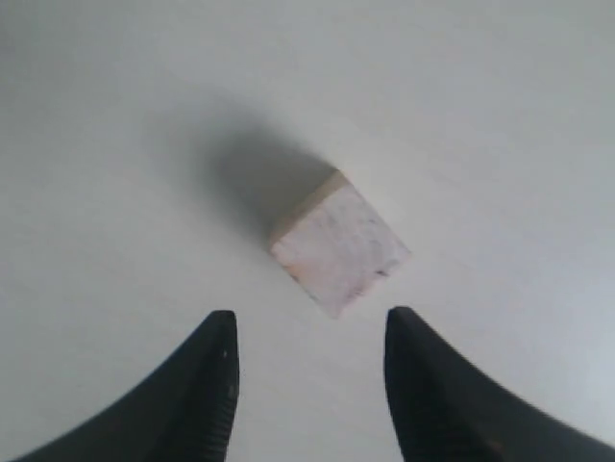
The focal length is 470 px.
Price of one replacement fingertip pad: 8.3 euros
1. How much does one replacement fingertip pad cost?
8.3 euros
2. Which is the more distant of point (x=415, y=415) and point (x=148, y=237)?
Probably point (x=148, y=237).
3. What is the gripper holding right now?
Nothing; it's empty.
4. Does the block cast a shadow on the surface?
Yes, it does.
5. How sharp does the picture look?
The picture is soft and somewhat blurry.
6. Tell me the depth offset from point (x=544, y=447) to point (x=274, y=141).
Point (x=274, y=141) is farther by 0.140 m.
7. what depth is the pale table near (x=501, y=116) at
Approximately 0.202 m.
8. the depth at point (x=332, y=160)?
Somewhere near 0.205 m.
